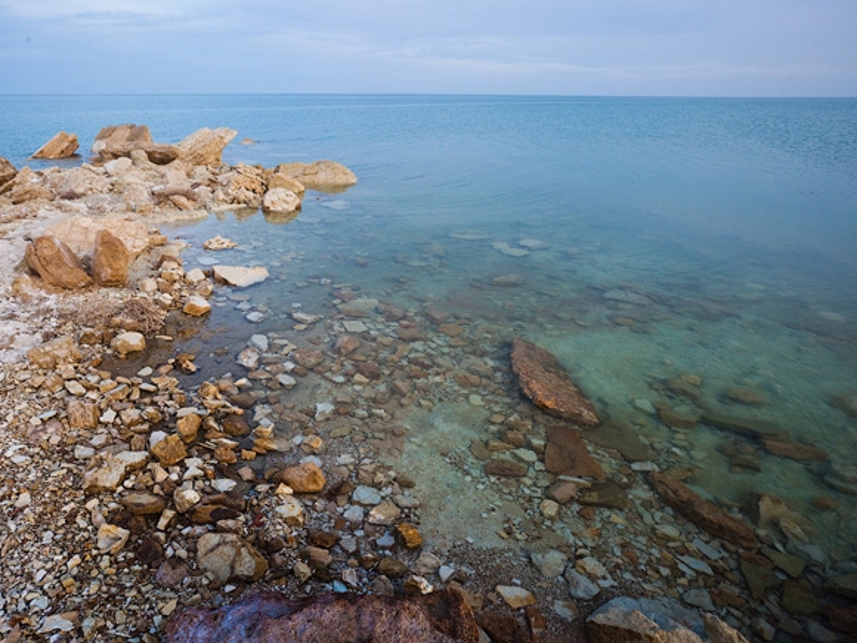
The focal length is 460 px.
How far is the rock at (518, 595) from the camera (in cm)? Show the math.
Endpoints: (500, 596), (535, 598)
True size ~ 27.5 cm
Size in pixels = sqrt((535 - 500)**2 + (598 - 596)**2) = 35 px
Distance = focal length * true size / size in pixels = 460 * 27.5 / 35 = 361.4 cm
